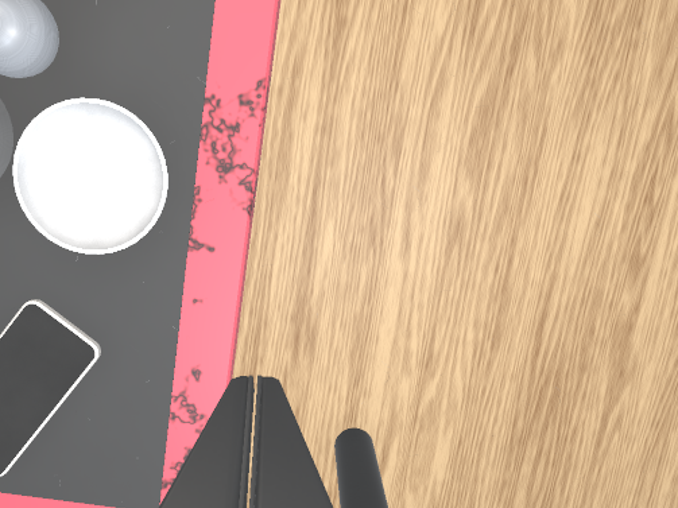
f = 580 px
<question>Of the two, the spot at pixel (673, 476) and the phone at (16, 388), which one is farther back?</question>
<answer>spot at pixel (673, 476)</answer>
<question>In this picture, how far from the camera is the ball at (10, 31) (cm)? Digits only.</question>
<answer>35.3</answer>
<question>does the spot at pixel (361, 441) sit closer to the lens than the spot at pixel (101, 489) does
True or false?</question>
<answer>False</answer>
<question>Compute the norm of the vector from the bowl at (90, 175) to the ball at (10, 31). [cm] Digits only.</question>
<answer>10.5</answer>
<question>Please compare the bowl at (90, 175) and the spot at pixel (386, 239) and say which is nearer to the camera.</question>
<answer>bowl at (90, 175)</answer>
